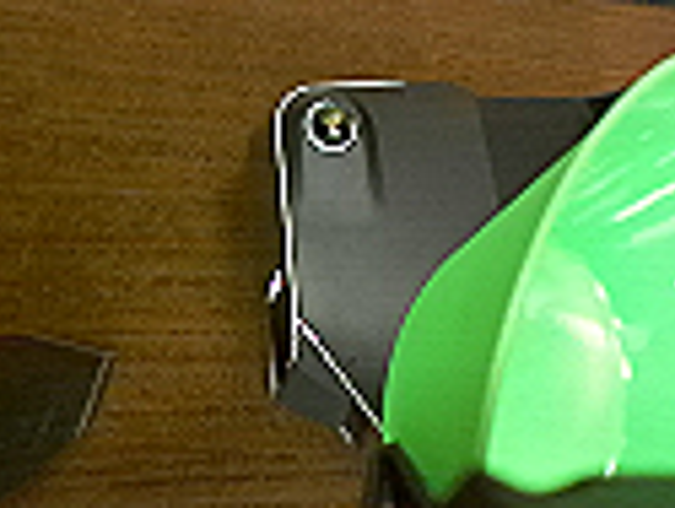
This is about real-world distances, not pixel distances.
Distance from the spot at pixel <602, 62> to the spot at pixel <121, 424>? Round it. 41 inches
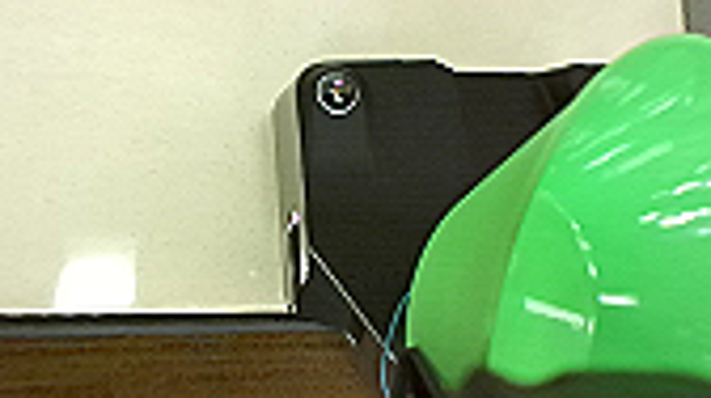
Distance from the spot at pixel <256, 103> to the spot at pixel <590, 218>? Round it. 27 inches
